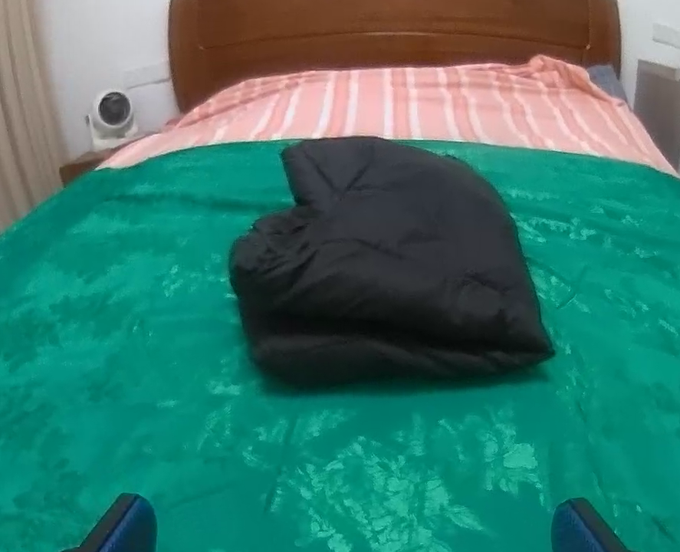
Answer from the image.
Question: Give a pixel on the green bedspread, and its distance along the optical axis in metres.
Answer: (356, 549), 0.281 m

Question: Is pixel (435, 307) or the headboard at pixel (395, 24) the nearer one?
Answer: pixel (435, 307)

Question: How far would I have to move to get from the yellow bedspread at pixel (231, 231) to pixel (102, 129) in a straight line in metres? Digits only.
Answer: Not visible

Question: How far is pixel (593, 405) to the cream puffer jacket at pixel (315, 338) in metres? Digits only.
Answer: Not in view

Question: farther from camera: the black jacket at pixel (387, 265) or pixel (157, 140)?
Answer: pixel (157, 140)

